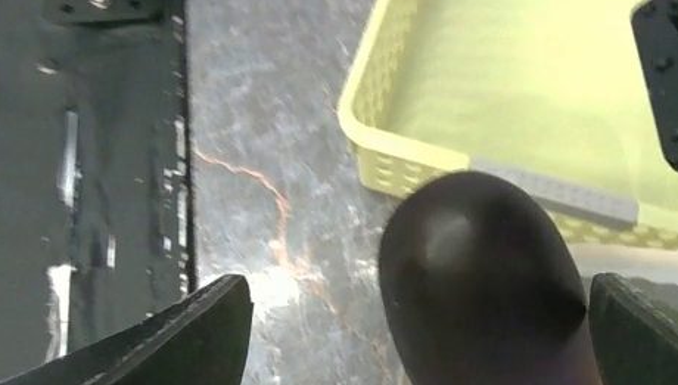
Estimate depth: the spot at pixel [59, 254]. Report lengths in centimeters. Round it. Close to 36 centimeters.
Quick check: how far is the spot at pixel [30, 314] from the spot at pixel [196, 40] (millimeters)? They're about 186 millimeters apart.
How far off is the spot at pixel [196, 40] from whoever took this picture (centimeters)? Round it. 42 centimeters or so.
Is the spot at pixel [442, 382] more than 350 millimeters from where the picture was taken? nope
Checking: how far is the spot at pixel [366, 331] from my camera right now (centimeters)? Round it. Its depth is about 34 centimeters.
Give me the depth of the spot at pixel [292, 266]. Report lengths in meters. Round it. Estimated at 0.36 meters.
